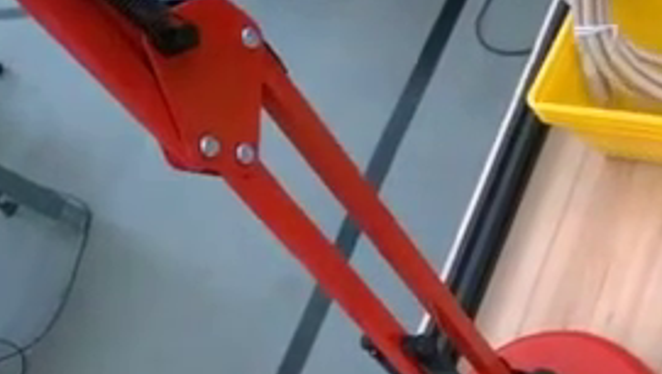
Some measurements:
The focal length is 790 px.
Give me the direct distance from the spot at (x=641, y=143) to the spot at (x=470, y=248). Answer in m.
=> 0.13
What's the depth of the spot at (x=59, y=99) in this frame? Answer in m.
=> 3.37
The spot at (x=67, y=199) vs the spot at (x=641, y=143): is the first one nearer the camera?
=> nope
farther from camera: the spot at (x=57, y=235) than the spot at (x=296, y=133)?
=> yep
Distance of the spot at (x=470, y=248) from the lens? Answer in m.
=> 0.51
